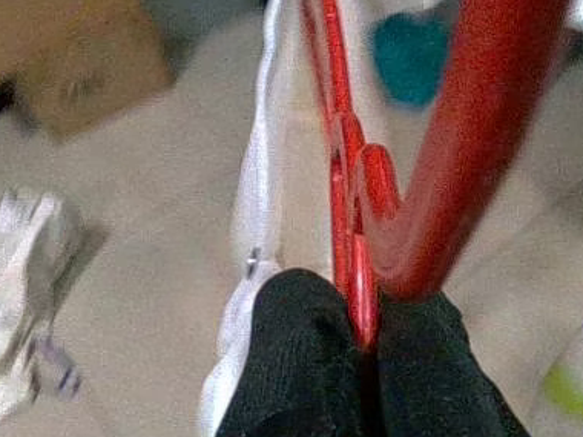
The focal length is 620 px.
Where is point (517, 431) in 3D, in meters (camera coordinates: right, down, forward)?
(0.025, 0.023, 0.066)

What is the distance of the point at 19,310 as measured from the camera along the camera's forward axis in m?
1.026

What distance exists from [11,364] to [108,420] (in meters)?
0.209

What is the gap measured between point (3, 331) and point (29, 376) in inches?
3.32

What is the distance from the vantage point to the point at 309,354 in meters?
0.069

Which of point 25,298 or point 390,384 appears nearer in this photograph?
point 390,384

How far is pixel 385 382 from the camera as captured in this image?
6.7 centimetres

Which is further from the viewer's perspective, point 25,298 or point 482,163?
point 25,298

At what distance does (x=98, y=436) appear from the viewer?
2.994 feet

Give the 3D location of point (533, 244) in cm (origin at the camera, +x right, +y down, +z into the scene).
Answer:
(39.4, 4.3, 99.0)

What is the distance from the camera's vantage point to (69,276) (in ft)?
3.776

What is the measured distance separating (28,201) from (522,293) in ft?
2.830

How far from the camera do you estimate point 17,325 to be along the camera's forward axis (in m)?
1.022

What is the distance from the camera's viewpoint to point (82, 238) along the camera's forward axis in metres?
1.205

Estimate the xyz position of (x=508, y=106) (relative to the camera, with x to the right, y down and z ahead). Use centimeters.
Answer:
(2.0, -1.0, 5.6)

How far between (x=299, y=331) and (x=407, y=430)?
0.059 ft

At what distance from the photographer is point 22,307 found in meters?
1.031

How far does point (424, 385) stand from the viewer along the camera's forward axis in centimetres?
6.5

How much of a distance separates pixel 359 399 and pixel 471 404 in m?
0.012

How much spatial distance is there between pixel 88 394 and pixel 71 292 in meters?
0.229
